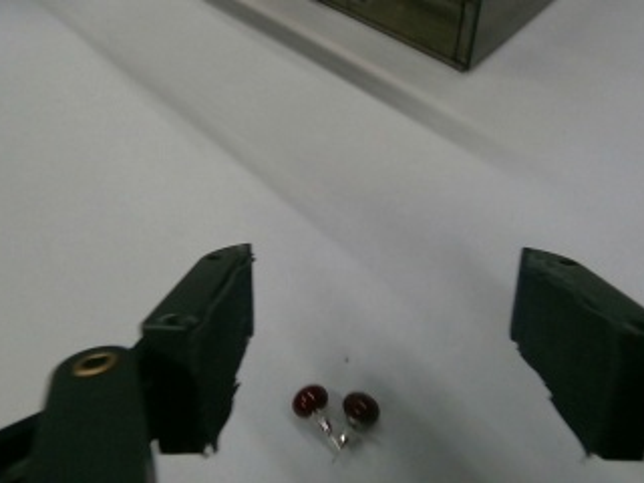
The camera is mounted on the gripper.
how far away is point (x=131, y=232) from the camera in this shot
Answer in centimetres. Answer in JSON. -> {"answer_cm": 18.6}
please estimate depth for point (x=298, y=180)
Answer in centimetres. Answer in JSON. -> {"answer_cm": 18.9}
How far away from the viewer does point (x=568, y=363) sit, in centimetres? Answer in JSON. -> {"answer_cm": 7.8}
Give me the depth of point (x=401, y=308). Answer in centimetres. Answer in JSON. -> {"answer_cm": 15.4}
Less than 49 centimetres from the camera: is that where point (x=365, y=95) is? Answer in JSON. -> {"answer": true}
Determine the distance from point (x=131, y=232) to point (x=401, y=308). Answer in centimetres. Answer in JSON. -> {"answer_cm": 11.6}
